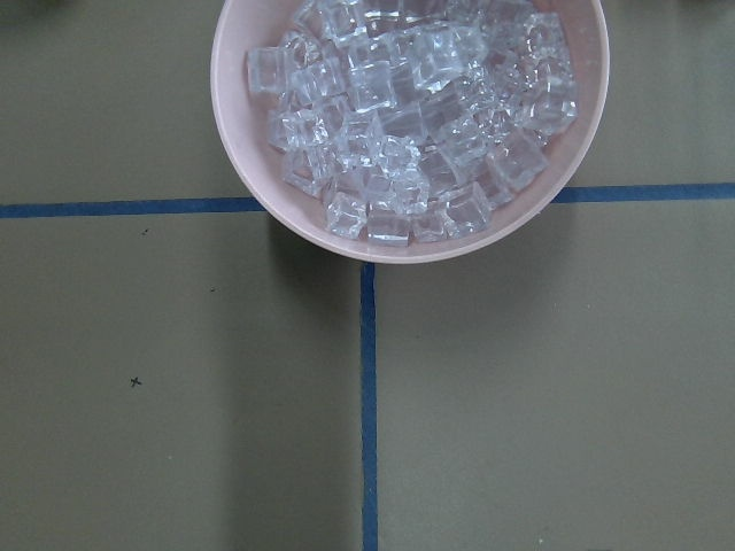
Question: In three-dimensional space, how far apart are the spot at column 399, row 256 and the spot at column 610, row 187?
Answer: 17.0 centimetres

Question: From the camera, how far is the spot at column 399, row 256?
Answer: 28.5 centimetres

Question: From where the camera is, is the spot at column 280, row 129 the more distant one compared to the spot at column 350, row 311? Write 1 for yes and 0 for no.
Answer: 0

